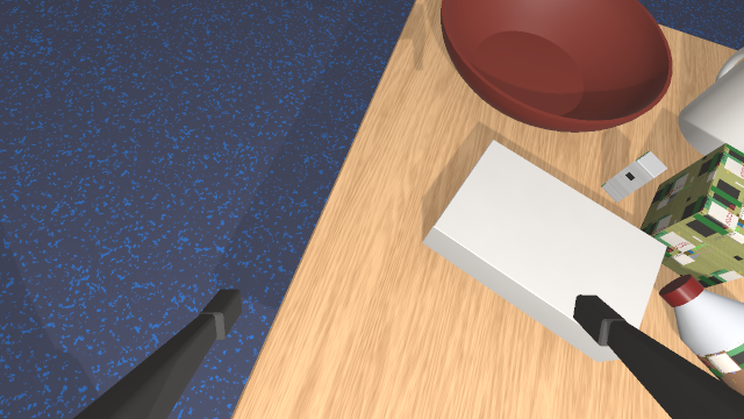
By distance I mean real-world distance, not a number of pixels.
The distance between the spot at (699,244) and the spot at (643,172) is 3.0 inches.
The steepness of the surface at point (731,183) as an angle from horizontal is 0 degrees.
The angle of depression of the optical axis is 64 degrees.
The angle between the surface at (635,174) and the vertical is 0 degrees.
